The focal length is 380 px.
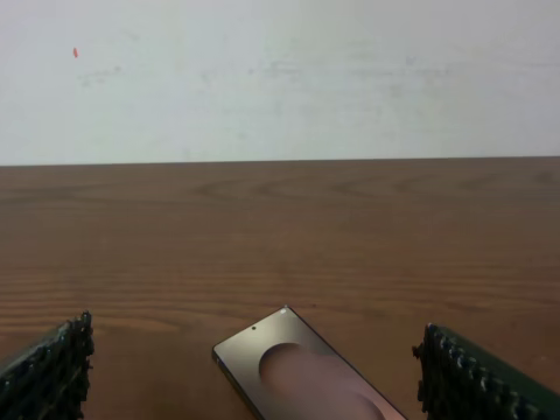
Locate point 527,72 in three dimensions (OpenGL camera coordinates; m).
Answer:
(0.399, 0.221, -0.623)

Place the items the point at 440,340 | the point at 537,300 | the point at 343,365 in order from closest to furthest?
the point at 440,340 → the point at 343,365 → the point at 537,300

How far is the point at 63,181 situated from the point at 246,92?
0.298 meters

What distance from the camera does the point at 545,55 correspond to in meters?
0.613

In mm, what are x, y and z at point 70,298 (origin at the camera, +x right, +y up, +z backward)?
(-192, -81, -337)

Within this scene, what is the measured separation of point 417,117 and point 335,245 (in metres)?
0.324

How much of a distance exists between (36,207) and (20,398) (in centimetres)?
48.8

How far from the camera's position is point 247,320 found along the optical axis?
0.327m

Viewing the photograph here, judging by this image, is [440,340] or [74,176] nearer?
[440,340]

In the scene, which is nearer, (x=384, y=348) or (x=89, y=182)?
(x=384, y=348)

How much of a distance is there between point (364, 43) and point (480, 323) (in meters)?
0.414

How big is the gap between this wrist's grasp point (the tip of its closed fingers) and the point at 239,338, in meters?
0.216

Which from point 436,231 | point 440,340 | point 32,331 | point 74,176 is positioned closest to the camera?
point 440,340

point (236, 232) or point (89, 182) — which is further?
point (89, 182)

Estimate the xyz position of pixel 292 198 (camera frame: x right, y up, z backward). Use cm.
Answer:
(1.6, 1.5, -52.0)

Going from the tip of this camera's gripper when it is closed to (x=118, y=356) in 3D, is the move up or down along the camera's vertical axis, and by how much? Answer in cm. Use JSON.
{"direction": "down", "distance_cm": 8.0}

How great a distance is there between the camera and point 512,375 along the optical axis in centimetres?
7.0

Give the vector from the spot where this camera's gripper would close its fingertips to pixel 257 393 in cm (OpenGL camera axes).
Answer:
(-1.1, -9.3, -16.4)

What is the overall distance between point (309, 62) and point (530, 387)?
55.5 centimetres

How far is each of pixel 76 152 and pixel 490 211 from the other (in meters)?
0.606

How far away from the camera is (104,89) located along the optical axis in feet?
1.765

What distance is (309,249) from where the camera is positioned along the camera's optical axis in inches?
16.60

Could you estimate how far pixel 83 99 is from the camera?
0.540 meters

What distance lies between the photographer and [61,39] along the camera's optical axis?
499 millimetres

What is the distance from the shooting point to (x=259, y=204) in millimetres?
503

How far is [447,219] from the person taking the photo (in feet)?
1.604

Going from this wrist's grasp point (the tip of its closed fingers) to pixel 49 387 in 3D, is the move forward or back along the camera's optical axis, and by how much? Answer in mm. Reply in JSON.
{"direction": "back", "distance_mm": 22}
